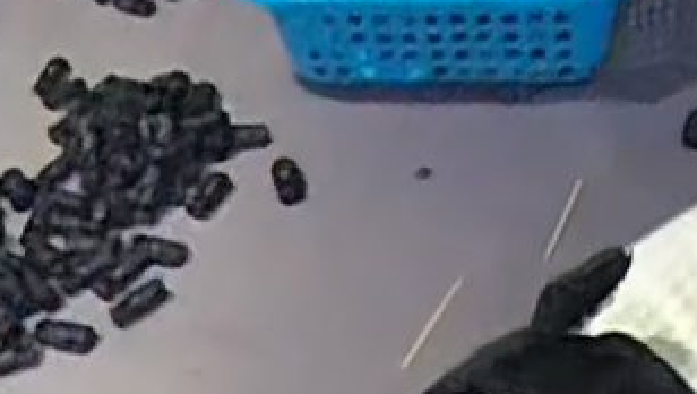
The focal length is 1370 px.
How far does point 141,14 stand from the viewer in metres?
0.831

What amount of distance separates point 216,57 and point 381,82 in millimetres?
95

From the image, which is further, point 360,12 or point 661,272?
point 360,12

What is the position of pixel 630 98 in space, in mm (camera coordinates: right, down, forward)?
(150, -52, 725)

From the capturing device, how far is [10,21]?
0.838 m

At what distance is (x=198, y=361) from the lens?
24.07 inches

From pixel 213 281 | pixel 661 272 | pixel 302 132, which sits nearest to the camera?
pixel 661 272

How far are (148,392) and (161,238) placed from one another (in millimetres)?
93

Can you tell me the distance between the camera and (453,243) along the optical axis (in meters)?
0.631

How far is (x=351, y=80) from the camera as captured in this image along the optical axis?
29.25 inches

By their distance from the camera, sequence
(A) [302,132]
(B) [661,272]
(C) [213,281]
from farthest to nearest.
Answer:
(A) [302,132]
(C) [213,281]
(B) [661,272]

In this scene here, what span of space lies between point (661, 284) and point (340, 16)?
1.465 ft

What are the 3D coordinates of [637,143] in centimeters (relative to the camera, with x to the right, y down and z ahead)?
(14.6, -2.7, 68.6)

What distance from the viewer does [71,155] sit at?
72.1 centimetres

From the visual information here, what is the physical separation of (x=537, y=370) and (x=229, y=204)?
44.7 cm

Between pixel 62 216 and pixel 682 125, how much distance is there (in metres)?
0.317

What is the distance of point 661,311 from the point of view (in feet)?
0.873

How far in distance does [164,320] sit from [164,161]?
0.330ft

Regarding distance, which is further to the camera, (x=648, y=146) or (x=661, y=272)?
(x=648, y=146)

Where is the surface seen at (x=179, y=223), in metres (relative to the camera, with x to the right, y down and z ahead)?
(-0.082, 0.012, 0.674)

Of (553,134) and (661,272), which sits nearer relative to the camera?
(661,272)

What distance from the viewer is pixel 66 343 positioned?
623 mm

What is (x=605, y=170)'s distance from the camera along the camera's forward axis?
669mm
